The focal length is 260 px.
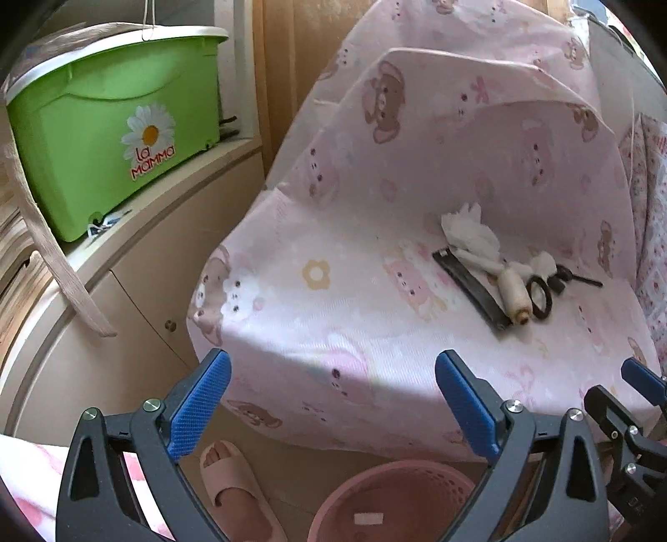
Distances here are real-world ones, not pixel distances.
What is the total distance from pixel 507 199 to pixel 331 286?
8.83 inches

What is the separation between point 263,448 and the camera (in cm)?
44.4

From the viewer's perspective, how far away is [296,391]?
0.617ft

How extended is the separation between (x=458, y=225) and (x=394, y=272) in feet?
0.318

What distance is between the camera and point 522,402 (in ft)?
0.408

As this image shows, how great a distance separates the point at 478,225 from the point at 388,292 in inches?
5.32

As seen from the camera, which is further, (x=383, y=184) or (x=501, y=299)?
(x=383, y=184)

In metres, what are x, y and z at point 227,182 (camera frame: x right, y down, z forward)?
(-0.210, -0.193, 0.460)

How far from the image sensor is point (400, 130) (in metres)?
0.245

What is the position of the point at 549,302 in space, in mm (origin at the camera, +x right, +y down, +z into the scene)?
(201, 22, 173)

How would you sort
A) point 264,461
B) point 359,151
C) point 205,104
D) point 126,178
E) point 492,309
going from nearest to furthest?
point 492,309 < point 359,151 < point 126,178 < point 205,104 < point 264,461

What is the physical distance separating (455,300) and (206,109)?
53.7cm

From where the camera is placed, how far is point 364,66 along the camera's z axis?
0.274 metres

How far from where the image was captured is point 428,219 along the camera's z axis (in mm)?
269

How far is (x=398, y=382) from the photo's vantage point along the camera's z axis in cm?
14.6

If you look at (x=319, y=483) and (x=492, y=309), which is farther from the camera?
(x=319, y=483)

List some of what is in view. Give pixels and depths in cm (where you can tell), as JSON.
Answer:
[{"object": "green lidded tub", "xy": [104, 129]}, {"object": "cream cabinet", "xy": [138, 284], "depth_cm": 30.4}]

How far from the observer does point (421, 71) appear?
192mm
